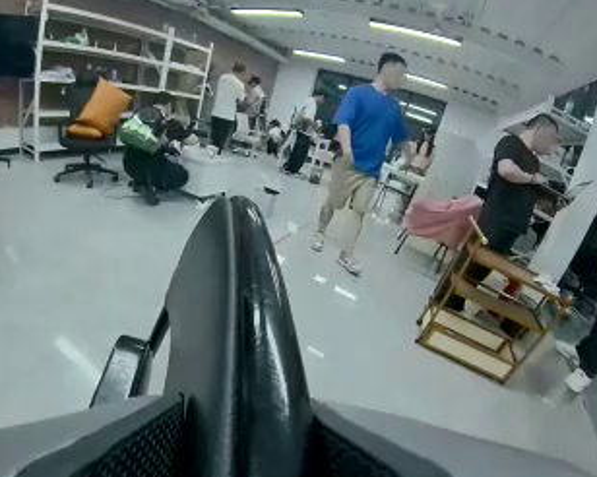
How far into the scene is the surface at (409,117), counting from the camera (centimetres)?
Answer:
approx. 613.1 cm
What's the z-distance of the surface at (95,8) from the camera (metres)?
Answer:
approx. 2.922 m
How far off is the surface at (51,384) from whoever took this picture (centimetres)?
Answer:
approx. 76.4 cm
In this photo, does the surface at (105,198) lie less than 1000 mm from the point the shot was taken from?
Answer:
no
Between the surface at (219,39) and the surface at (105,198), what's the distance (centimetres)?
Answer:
approx. 480.9 cm
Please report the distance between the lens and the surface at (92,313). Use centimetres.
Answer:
approx. 114.8 cm
